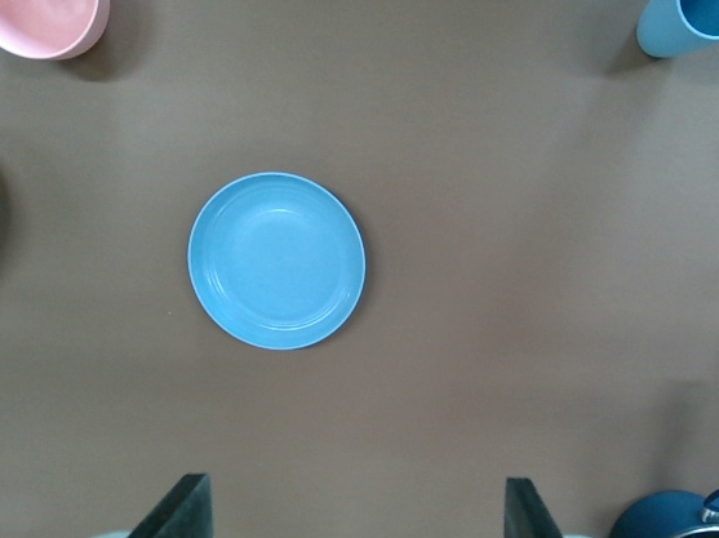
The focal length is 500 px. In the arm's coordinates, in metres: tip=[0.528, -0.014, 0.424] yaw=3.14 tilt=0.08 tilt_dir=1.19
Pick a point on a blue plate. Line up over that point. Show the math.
Blue plate: pixel (276, 247)
Spot straight below the gripper: (393, 288)
Offset right in the image ≈ -0.133 m
Offset up in the image ≈ 0.051 m
Image right, in the arm's axes = (cos(yaw), sin(yaw)) = (cos(3.14), sin(3.14)) = (-1.000, 0.002)
Image up, in the arm's axes = (-sin(yaw), cos(yaw)) = (-0.002, -1.000)
Move = offset right × image right + offset up × image up = -0.133 × (-1.000, 0.002) + 0.051 × (-0.002, -1.000) = (0.133, -0.051) m
Target = tip + move = (0.528, -0.014) + (0.133, -0.051) = (0.661, -0.065) m
Distance to move = √(0.133² + (-0.051)²) = 0.142 m
Already lined up (within 0.02 m)? 0.142 ≥ 0.02, so no
